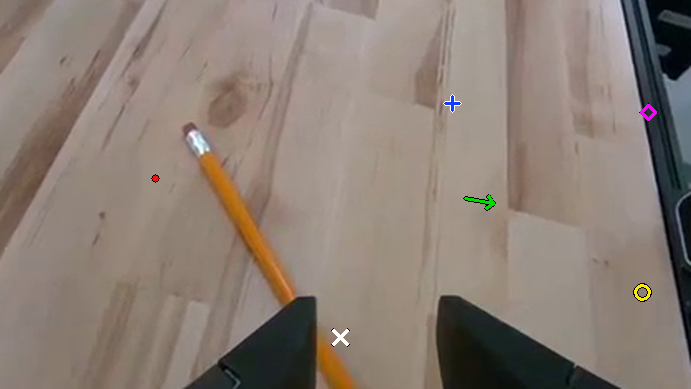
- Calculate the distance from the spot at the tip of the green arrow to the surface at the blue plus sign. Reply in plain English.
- Roughly 2.7 inches.
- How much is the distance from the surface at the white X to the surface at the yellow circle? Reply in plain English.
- Close to 6.4 inches.
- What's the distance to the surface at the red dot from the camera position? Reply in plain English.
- It's roughly 9.9 inches from the lens.
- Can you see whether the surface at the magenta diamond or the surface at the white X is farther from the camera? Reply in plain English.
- My answer is the surface at the magenta diamond.
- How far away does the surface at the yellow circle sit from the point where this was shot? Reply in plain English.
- It's roughly 10.7 inches from the lens.
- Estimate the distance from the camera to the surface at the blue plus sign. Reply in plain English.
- Maybe 12.5 inches.
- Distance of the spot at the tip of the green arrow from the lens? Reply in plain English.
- It's about 11.2 inches away.
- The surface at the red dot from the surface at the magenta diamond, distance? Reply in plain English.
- They're about 12.0 inches apart.
